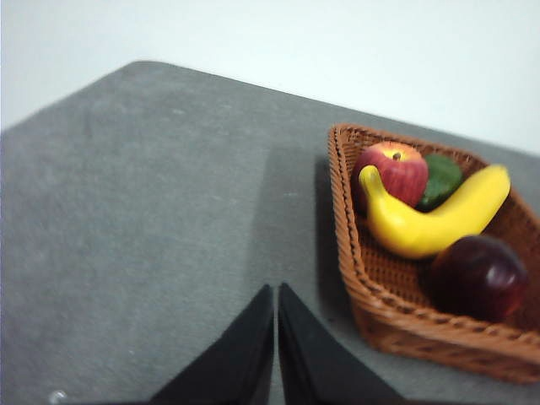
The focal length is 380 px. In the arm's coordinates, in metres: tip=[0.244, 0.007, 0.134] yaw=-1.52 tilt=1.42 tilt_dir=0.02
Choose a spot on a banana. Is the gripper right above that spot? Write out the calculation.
Banana: pixel (413, 234)
Spot straight below the gripper: below the image
Error right in the image ≈ 0.125 m
Error up in the image ≈ 0.164 m
Image right, in the arm's axes = (cos(yaw), sin(yaw)) = (cos(-1.52), sin(-1.52)) = (0.051, -0.999)
Image up, in the arm's axes = (-sin(yaw), cos(yaw)) = (0.999, 0.051)
Move = error right × image right + error up × image up = 0.125 × (0.051, -0.999) + 0.164 × (0.999, 0.051) = (0.170, -0.117) m
Goal = tip + move = (0.244, 0.007) + (0.170, -0.117) = (0.414, -0.110) m
Length of the move = √(0.170² + (-0.117)²) = 0.206 m
Lined up (within 0.02 m)? 0.206 ≥ 0.02, so no
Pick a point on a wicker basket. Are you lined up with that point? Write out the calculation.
Wicker basket: pixel (396, 318)
Spot straight below the gripper: below the image
Error right in the image ≈ 0.080 m
Error up in the image ≈ 0.062 m
Image right, in the arm's axes = (cos(yaw), sin(yaw)) = (cos(-1.52), sin(-1.52)) = (0.051, -0.999)
Image up, in the arm's axes = (-sin(yaw), cos(yaw)) = (0.999, 0.051)
Move = error right × image right + error up × image up = 0.080 × (0.051, -0.999) + 0.062 × (0.999, 0.051) = (0.066, -0.077) m
Goal = tip + move = (0.244, 0.007) + (0.066, -0.077) = (0.310, -0.070) m
Length of the move = √(0.066² + (-0.077)²) = 0.101 m
Lined up (within 0.02 m)? 0.101 ≥ 0.02, so no
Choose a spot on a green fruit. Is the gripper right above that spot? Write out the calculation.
Green fruit: pixel (445, 179)
Spot straight below the gripper: below the image
Error right in the image ≈ 0.183 m
Error up in the image ≈ 0.259 m
Image right, in the arm's axes = (cos(yaw), sin(yaw)) = (cos(-1.52), sin(-1.52)) = (0.051, -0.999)
Image up, in the arm's axes = (-sin(yaw), cos(yaw)) = (0.999, 0.051)
Move = error right × image right + error up × image up = 0.183 × (0.051, -0.999) + 0.259 × (0.999, 0.051) = (0.268, -0.170) m
Goal = tip + move = (0.244, 0.007) + (0.268, -0.170) = (0.512, -0.163) m
Length of the move = √(0.268² + (-0.170)²) = 0.317 m
Lined up (within 0.02 m)? 0.317 ≥ 0.02, so no
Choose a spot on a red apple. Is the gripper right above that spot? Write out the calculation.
Red apple: pixel (402, 166)
Spot straight below the gripper: below the image
Error right in the image ≈ 0.121 m
Error up in the image ≈ 0.224 m
Image right, in the arm's axes = (cos(yaw), sin(yaw)) = (cos(-1.52), sin(-1.52)) = (0.051, -0.999)
Image up, in the arm's axes = (-sin(yaw), cos(yaw)) = (0.999, 0.051)
Move = error right × image right + error up × image up = 0.121 × (0.051, -0.999) + 0.224 × (0.999, 0.051) = (0.230, -0.109) m
Goal = tip + move = (0.244, 0.007) + (0.230, -0.109) = (0.474, -0.102) m
Length of the move = √(0.230² + (-0.109)²) = 0.255 m
Lined up (within 0.02 m)? 0.255 ≥ 0.02, so no
